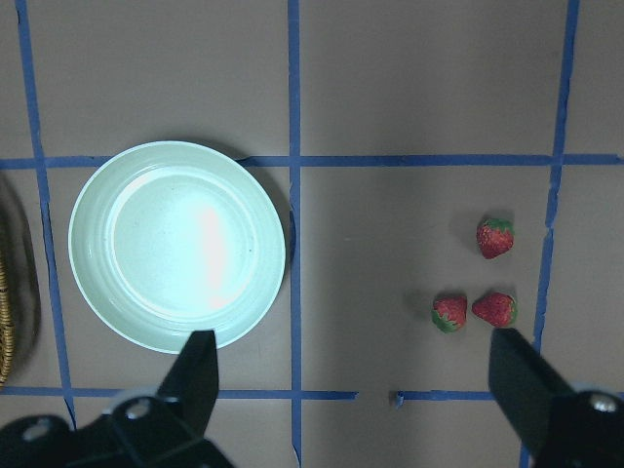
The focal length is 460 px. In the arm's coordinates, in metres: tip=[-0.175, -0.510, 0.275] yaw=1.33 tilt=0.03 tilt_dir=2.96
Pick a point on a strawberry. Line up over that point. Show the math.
Strawberry: pixel (494, 233)
Where the gripper would land: (339, 223)
Error right in the image ≈ 0.134 m
Error up in the image ≈ -0.006 m
Image right, in the arm's axes = (cos(yaw), sin(yaw)) = (cos(1.33), sin(1.33)) = (0.238, 0.971)
Image up, in the arm's axes = (-sin(yaw), cos(yaw)) = (-0.971, 0.238)
Move = error right * image right + error up * image up = 0.134 * (0.238, 0.971) + (-0.006) * (-0.971, 0.238) = (0.038, 0.129) m
Goal = tip + move = (-0.175, -0.510) + (0.038, 0.129) = (-0.137, -0.381) m
Distance to move = sqrt(0.038^2 + 0.129^2) = 0.134 m
Lined up before the move (within 0.02 m)? 0.134 >= 0.02, so no
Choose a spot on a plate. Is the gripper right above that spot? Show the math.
Plate: pixel (178, 251)
Where the gripper would land: (339, 223)
Error right in the image ≈ -0.152 m
Error up in the image ≈ -0.024 m
Image right, in the arm's axes = (cos(yaw), sin(yaw)) = (cos(1.33), sin(1.33)) = (0.238, 0.971)
Image up, in the arm's axes = (-sin(yaw), cos(yaw)) = (-0.971, 0.238)
Move = error right * image right + error up * image up = -0.152 * (0.238, 0.971) + (-0.024) * (-0.971, 0.238) = (-0.013, -0.153) m
Goal = tip + move = (-0.175, -0.510) + (-0.013, -0.153) = (-0.188, -0.663) m
Distance to move = sqrt((-0.013)^2 + (-0.153)^2) = 0.154 m
Lined up (within 0.02 m)? 0.154 >= 0.02, so no
